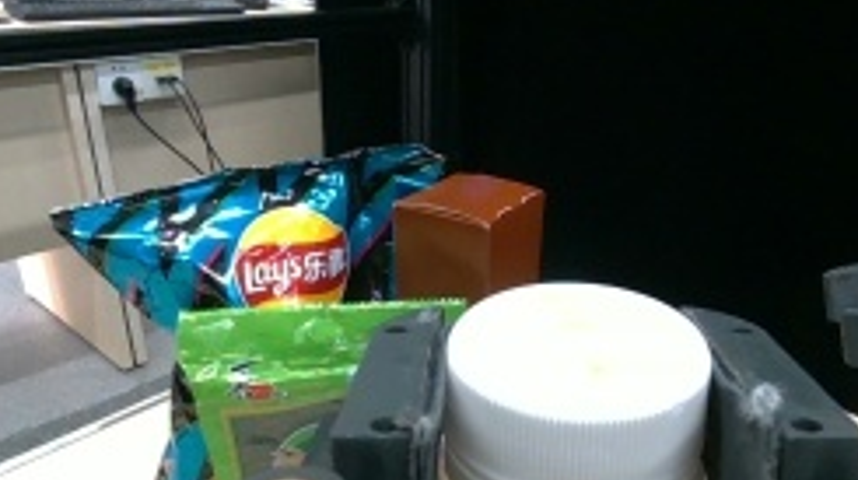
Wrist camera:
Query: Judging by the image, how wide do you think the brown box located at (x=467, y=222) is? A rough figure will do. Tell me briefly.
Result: 67 mm or so.
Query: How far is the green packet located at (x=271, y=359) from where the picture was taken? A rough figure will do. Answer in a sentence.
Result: The green packet located at (x=271, y=359) sits about 311 mm away.
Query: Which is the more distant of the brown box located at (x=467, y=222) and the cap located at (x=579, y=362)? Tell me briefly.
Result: Looks like the brown box.
